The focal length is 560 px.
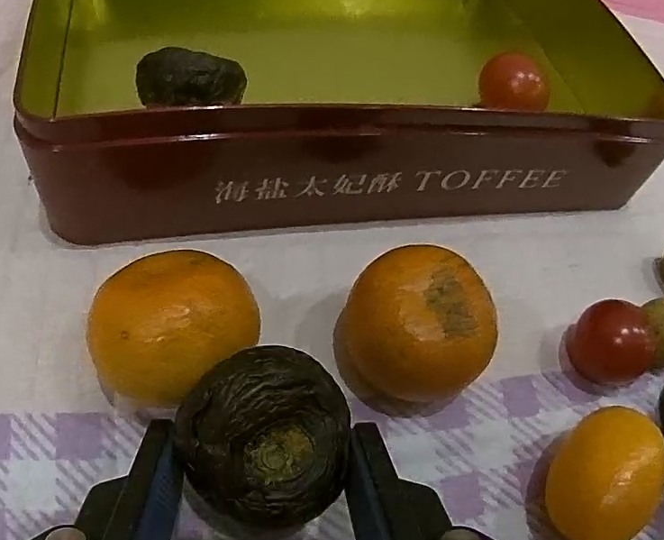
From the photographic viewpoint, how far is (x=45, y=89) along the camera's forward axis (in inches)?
6.23

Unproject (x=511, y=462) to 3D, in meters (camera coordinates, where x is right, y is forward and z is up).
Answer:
(0.053, 0.149, -0.055)

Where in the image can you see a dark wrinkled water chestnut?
[263,439]

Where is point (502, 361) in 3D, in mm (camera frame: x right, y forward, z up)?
(53, 165, -28)

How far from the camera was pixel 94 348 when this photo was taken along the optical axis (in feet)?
0.39

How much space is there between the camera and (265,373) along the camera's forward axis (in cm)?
10.8

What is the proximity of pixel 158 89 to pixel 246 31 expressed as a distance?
0.08 m

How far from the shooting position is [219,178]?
146 mm

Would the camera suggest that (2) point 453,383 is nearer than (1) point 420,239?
Yes

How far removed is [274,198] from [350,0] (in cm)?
14.8

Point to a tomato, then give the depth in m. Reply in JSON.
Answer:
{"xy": [513, 80], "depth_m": 0.203}

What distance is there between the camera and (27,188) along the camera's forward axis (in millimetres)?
163

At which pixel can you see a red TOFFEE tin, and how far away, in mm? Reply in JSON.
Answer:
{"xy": [349, 214], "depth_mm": 174}

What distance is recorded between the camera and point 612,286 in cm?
19.1

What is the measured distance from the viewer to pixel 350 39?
234mm

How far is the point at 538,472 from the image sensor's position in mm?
149

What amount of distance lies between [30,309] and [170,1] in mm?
163

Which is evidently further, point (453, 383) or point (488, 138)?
point (488, 138)

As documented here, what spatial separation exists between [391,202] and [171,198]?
0.07m

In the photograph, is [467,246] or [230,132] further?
[467,246]
